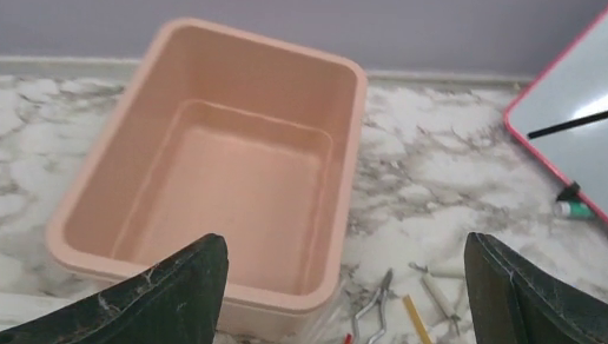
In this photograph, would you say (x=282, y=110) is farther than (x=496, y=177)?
No

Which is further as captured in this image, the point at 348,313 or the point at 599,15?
the point at 599,15

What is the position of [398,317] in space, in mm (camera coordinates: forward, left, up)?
(535, -102, -156)

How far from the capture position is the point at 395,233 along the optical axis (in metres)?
0.598

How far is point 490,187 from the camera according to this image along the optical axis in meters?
0.664

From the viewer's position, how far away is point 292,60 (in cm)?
55.3

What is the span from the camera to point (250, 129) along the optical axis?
63.2cm

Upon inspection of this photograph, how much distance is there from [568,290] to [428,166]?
59.0cm

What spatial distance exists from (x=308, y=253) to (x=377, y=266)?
0.269 ft

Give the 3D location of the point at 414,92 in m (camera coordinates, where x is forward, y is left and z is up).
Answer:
(0.758, -0.167, 0.120)

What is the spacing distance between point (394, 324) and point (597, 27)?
50.1cm

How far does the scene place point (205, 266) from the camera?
0.130m

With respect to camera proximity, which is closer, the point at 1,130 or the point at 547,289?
the point at 547,289

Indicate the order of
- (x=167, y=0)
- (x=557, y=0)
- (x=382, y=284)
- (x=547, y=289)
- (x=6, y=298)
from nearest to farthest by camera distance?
(x=547, y=289) → (x=6, y=298) → (x=382, y=284) → (x=167, y=0) → (x=557, y=0)

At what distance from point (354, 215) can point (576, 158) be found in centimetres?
32.5

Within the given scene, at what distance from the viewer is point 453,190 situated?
65.2cm

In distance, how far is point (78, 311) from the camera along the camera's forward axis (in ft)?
0.309

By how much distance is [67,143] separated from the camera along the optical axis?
0.612 metres

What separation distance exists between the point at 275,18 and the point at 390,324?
41.6 centimetres

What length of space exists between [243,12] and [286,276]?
34.5 cm

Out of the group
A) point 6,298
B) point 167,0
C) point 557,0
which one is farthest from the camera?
point 557,0

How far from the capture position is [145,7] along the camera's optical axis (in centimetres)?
65.3

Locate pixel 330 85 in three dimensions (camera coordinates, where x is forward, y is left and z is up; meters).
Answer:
(0.564, -0.031, 0.095)
